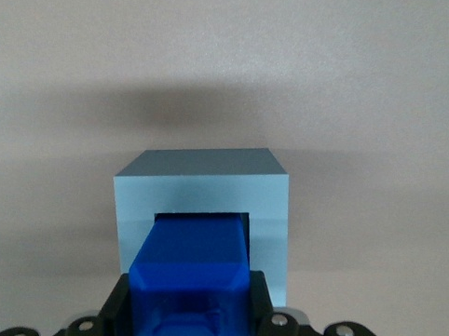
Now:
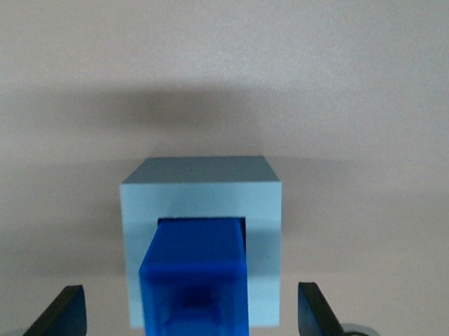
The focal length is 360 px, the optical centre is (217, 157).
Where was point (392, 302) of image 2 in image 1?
[400, 301]
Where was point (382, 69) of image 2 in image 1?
[387, 54]
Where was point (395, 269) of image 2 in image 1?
[403, 267]
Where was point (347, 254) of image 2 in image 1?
[352, 251]
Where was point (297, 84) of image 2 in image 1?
[297, 71]
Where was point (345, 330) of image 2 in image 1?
on the gripper
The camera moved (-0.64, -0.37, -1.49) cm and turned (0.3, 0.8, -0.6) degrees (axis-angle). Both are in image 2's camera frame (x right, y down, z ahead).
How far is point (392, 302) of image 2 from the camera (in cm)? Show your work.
In image 1: (400, 301)
Lens distortion: small
With the camera's turn undone = (400, 301) rotated by (-0.3, -0.8, 0.6) degrees = (393, 304)
Disparity in y = 304 − 302 = 2 px, too small to triangulate
Estimated depth ≈ 29.9 cm
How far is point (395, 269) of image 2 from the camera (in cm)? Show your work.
In image 1: (403, 267)
Lens distortion: small
With the camera's turn undone = (403, 267) rotated by (-0.3, -0.8, 0.6) degrees = (396, 270)
Disparity in x = 396 − 395 = 1 px, too small to triangulate
Estimated depth ≈ 29.4 cm
